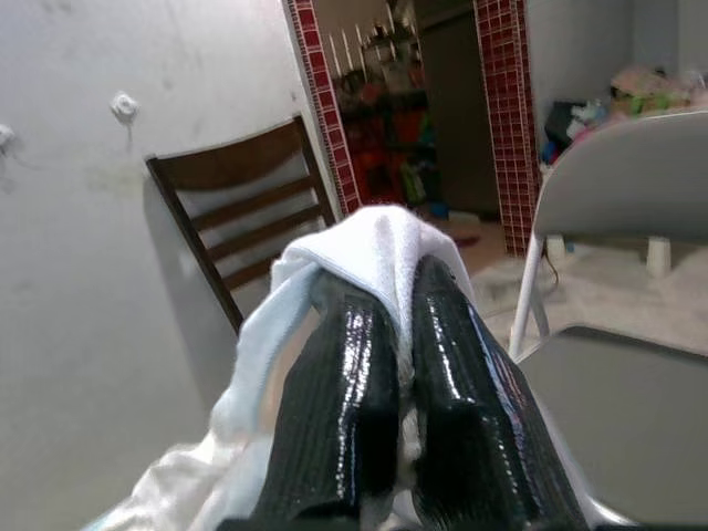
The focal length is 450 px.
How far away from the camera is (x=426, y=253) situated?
0.313 ft

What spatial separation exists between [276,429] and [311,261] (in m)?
0.041

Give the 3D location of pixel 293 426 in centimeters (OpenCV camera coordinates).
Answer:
(-0.8, 2.2, 6.1)

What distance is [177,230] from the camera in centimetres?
103.2

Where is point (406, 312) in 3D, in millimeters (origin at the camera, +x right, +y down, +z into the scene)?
(9, 8, 75)

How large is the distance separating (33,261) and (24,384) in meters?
0.247

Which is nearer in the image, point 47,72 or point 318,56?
point 47,72

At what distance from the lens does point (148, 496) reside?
1.091 feet

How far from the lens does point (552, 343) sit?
2.521ft

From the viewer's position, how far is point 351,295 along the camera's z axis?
3.01 inches

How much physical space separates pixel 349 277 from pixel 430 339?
0.068ft

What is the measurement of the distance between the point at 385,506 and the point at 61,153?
104.9 cm

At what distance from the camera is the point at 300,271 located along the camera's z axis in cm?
9.9

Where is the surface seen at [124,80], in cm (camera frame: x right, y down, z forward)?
(-48.3, -38.1, 93.7)

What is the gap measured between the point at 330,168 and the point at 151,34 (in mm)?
509

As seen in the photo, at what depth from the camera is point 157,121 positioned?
3.220 feet

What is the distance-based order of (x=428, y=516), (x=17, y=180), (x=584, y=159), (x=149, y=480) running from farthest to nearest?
(x=17, y=180) > (x=584, y=159) > (x=149, y=480) > (x=428, y=516)

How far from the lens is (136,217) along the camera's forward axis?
3.220 ft

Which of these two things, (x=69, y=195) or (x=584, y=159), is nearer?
(x=584, y=159)

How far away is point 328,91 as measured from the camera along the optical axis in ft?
3.901

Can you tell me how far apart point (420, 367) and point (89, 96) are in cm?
106.4

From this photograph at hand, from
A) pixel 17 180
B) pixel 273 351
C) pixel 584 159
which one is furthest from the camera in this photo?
pixel 17 180

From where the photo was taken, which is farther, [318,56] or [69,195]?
[318,56]
